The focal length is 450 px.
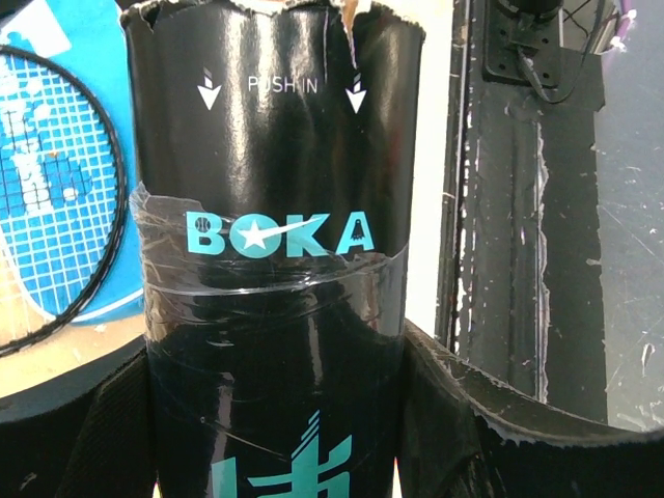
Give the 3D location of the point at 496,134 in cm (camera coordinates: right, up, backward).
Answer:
(14.0, 9.8, -38.6)

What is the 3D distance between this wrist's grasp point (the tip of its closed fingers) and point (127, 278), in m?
0.188

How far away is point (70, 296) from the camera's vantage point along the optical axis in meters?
0.279

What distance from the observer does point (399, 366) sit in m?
0.103

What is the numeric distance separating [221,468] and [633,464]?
0.256 feet

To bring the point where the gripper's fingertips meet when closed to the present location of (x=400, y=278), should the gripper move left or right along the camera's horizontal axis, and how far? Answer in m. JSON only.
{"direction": "right", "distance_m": 0.028}

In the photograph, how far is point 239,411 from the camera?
8.6 cm

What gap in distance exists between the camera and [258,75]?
0.073 metres

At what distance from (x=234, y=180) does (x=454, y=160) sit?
1.071 ft

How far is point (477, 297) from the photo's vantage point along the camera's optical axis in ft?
1.099

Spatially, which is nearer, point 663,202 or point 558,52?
point 663,202

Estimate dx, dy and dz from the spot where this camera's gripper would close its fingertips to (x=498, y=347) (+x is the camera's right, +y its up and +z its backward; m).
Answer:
(0.132, -0.044, -0.176)

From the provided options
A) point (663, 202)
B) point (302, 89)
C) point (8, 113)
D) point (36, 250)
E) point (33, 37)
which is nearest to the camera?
point (302, 89)

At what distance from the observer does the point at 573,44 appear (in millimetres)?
427

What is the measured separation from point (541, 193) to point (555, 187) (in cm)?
1.5

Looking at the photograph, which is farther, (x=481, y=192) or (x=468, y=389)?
(x=481, y=192)

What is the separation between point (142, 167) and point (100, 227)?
245mm

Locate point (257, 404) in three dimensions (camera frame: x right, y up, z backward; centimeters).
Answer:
(-1.4, -3.0, -8.6)

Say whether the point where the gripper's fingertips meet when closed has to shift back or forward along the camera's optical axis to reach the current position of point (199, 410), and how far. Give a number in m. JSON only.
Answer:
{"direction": "back", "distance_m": 0.060}

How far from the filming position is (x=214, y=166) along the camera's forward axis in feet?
0.253

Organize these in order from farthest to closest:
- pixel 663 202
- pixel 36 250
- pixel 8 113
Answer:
pixel 663 202
pixel 8 113
pixel 36 250

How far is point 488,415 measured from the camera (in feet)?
0.243

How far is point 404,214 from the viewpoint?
0.094 metres

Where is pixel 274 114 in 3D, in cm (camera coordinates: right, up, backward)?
(-1.0, 2.2, -7.5)

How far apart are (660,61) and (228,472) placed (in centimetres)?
52.7

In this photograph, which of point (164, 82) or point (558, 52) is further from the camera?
point (558, 52)

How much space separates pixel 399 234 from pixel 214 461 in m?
0.060
